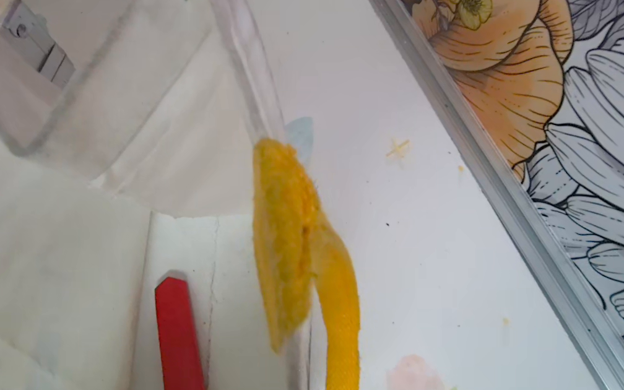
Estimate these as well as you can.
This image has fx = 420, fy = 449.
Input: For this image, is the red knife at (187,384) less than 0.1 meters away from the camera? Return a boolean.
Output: false
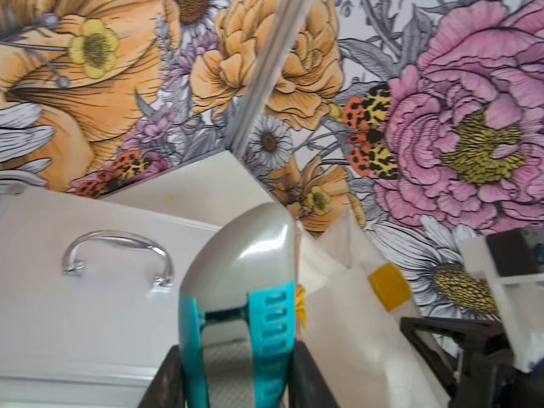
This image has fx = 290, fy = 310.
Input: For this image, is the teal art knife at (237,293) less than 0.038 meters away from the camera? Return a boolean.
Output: false
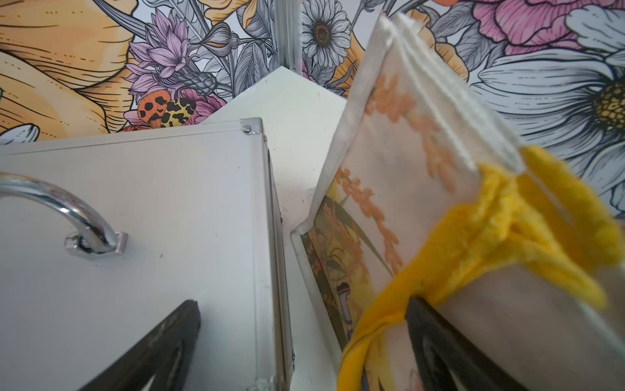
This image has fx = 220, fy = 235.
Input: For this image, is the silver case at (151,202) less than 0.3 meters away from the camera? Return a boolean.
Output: true
